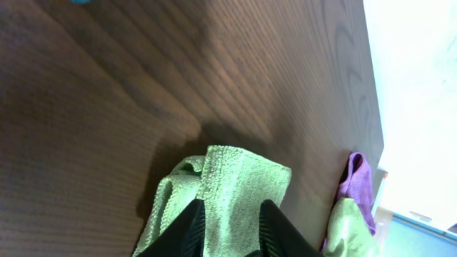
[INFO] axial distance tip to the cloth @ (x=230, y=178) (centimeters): 7.2
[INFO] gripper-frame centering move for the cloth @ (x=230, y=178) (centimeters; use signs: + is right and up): [0.1, -4.0]
